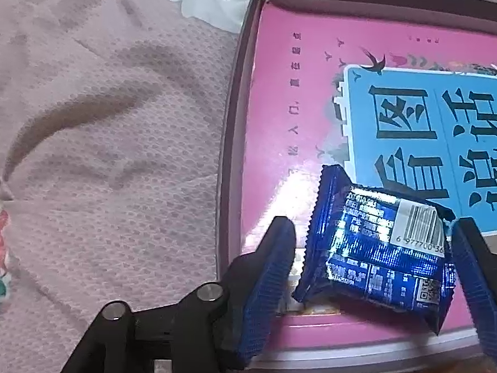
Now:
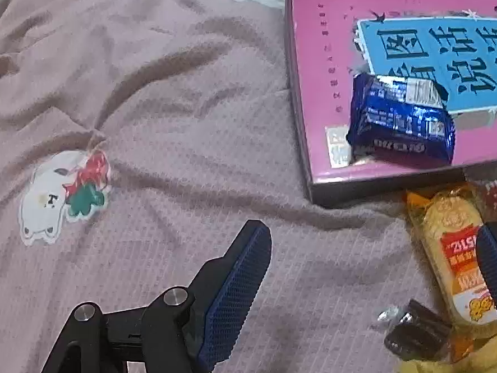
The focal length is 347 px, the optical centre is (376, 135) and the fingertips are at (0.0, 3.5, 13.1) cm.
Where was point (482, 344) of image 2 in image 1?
out of view
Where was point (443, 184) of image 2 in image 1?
[419, 372]
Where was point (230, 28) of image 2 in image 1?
[163, 63]
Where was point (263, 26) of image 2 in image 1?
[206, 63]
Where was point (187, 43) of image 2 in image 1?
[104, 79]
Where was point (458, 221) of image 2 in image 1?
out of view
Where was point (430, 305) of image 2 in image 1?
out of view
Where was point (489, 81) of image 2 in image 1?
out of view
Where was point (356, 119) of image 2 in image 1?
[312, 258]
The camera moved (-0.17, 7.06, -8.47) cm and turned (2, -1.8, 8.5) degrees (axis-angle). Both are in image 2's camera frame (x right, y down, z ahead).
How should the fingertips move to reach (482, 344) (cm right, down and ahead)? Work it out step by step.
Same point in image 1: out of view, so can't triangulate
Depth ≈ 15.3 cm
Right of the camera ≈ 5.6 cm
Down from the camera ≈ 11.1 cm
Offset = (right, down, depth) - fingertips = (5.6, 11.1, 15.3) - (0.0, 3.5, 13.1) = (5.6, 7.6, 2.2) cm
Between the fingers? no
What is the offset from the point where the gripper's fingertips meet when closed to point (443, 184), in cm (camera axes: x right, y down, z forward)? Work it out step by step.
Same point in image 1: (419, 372)
Lens distortion: too large to triangulate
Depth ≈ 20.1 cm
Right of the camera = (x - centre x) · depth / focal length = (443 - 376) · 20.1 / 347 = 3.9 cm
Down from the camera = (y - centre y) · depth / focal length = (184 - 135) · 20.1 / 347 = 2.8 cm
Offset = (right, down, depth) - fingertips = (3.9, 2.8, 20.1) - (0.0, 3.5, 13.1) = (3.9, -0.7, 7.0) cm
Between the fingers? no
